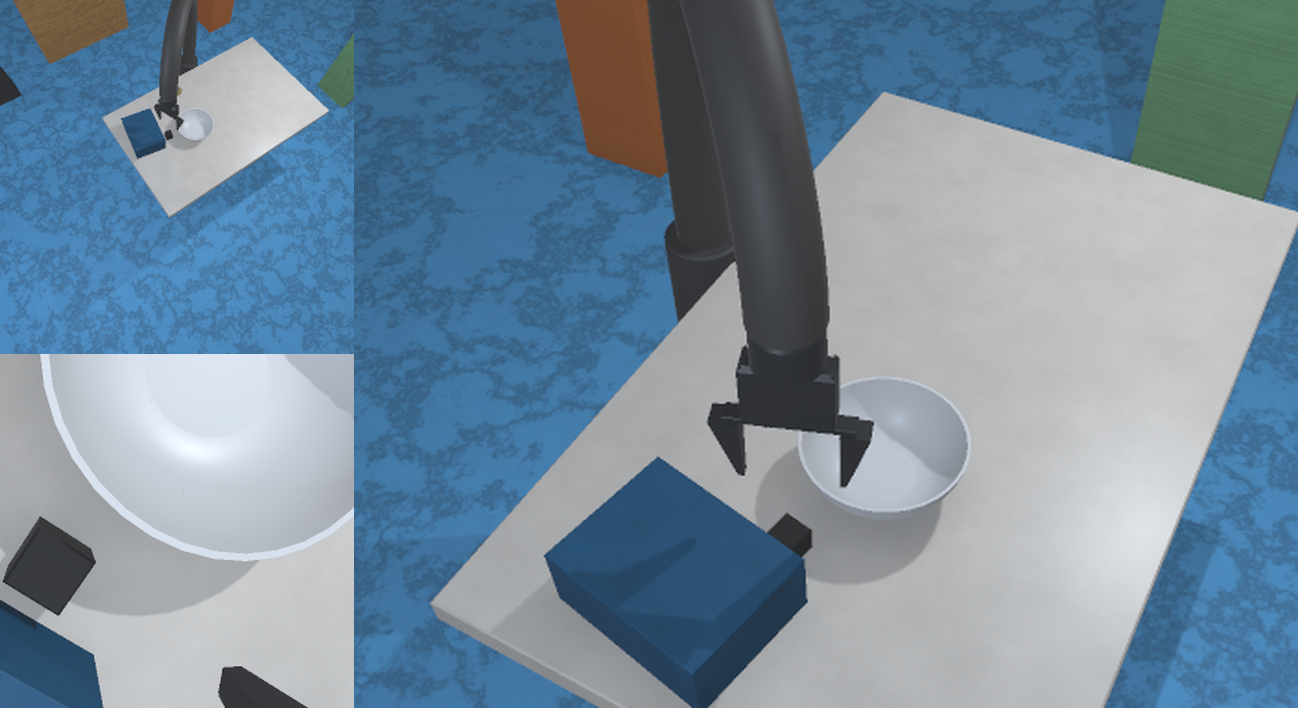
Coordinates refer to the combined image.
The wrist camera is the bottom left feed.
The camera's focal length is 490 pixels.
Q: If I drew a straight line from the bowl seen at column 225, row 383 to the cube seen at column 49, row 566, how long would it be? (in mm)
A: 120 mm
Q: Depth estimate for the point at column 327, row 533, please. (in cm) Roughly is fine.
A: 20 cm
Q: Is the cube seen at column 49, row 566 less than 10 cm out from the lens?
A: no
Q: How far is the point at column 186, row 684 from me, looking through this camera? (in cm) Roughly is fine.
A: 26 cm
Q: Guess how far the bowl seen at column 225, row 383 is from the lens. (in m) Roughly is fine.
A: 0.23 m
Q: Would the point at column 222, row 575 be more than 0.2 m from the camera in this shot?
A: yes
